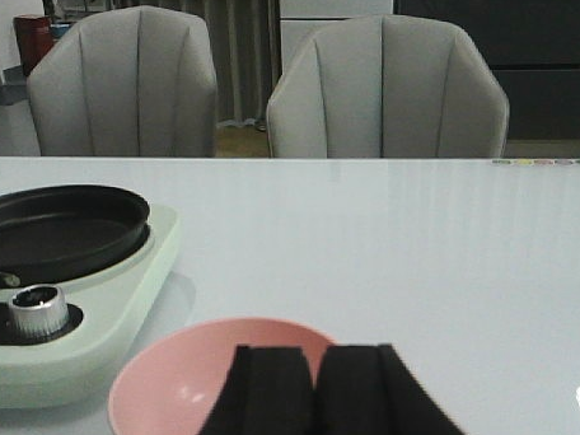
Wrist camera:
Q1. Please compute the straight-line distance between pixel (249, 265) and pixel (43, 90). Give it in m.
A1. ~1.143 metres.

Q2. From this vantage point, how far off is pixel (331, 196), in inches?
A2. ~30.2 inches.

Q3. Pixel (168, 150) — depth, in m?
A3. ~1.633 metres.

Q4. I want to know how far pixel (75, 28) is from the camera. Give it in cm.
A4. ~156.0 centimetres.

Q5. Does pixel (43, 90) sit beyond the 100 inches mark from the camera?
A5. No.

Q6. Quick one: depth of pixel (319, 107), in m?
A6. ~1.294 metres.

